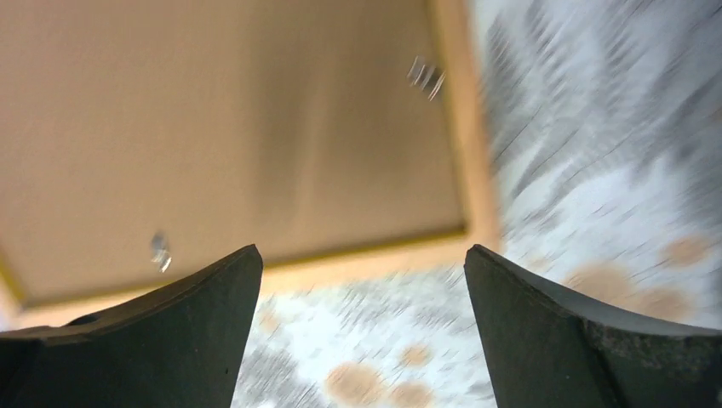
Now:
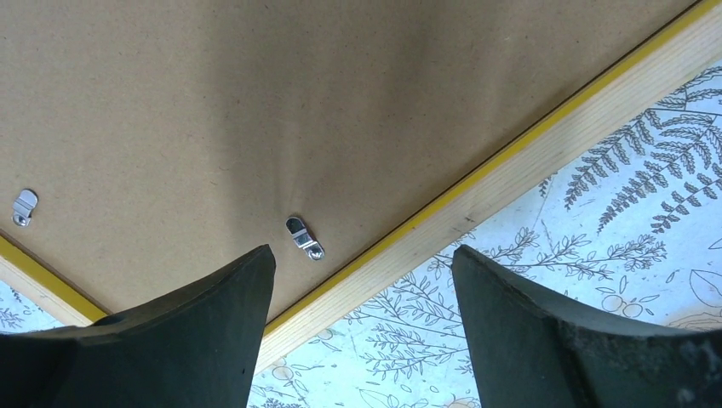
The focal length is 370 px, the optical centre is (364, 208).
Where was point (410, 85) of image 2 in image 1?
[370, 91]
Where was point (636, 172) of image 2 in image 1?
[532, 158]
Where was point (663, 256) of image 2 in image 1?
[558, 223]
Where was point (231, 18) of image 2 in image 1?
[245, 40]
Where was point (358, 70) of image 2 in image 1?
[333, 79]
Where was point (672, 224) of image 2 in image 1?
[561, 198]
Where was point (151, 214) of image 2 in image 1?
[173, 185]
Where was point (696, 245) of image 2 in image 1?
[579, 214]
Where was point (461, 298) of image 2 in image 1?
on the gripper
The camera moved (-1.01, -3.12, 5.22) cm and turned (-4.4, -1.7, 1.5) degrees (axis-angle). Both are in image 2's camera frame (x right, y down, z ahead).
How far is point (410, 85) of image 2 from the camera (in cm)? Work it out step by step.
Same point in image 1: (370, 91)
Lens distortion: small
With the camera's turn undone = (370, 91) rotated by (4.4, 1.7, -1.5) degrees = (378, 59)
Parallax in x = 378 - 410 = -32 px
Pixels from centre = 378 - 364 = 14 px
Depth = (focal length × move right - pixels from centre × move ahead) / parallax = (370 × (-1.01) - 14 × 5.22) / (-32) = (-373.7 - 73.08) / (-32) = -446.78 / (-32) = 14.0 cm
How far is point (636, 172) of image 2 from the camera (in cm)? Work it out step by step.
Same point in image 1: (532, 158)
Lens distortion: small
With the camera's turn undone = (532, 158) rotated by (4.4, 1.7, -1.5) degrees = (546, 123)
Parallax in x = 546 - 636 = -90 px
Pixels from centre = 546 - 364 = 182 px
Depth = (focal length × move right - pixels from centre × move ahead) / parallax = (370 × (-1.01) - 182 × 5.22) / (-90) = (-373.7 - 950.04) / (-90) = -1323.74 / (-90) = 14.7 cm
